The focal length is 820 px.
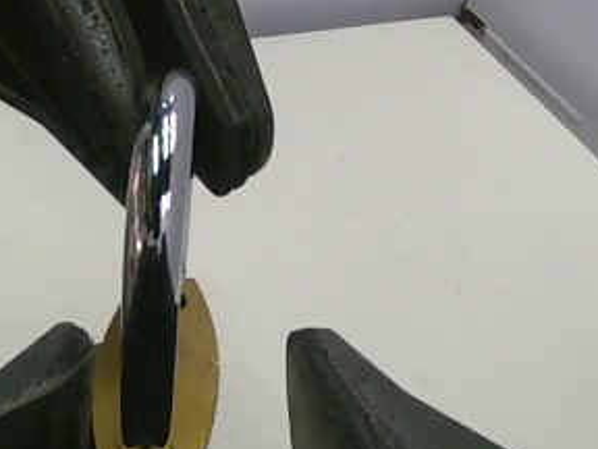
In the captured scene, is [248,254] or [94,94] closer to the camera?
[94,94]

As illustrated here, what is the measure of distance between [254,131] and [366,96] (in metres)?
0.703

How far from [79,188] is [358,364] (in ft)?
1.809

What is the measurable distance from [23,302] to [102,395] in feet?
1.550

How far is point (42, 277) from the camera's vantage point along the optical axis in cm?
56.6

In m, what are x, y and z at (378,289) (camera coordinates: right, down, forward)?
(0.058, 0.049, 0.619)

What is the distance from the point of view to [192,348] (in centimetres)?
10.9

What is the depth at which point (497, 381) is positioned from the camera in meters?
0.577

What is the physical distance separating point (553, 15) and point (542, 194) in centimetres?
23.1

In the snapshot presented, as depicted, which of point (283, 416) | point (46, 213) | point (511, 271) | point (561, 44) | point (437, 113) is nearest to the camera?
point (283, 416)

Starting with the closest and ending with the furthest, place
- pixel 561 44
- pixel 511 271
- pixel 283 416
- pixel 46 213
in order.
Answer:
pixel 283 416 → pixel 46 213 → pixel 511 271 → pixel 561 44

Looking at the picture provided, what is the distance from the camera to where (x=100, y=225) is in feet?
2.013

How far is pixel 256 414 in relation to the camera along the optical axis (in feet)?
1.705

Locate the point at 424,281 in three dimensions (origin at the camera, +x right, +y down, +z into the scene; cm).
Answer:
(9.4, 4.4, 63.6)

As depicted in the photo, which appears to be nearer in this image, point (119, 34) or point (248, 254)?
point (119, 34)

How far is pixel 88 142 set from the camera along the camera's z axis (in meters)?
0.122

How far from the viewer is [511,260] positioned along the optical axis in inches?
26.39

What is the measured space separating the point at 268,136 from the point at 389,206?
1.904 ft

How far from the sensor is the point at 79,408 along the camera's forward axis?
110 mm

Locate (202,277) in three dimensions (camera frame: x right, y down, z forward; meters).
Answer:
(-0.072, 0.039, 0.596)

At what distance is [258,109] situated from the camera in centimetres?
11.3

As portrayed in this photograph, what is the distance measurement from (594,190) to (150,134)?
72.5 centimetres

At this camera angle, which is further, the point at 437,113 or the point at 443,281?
the point at 437,113
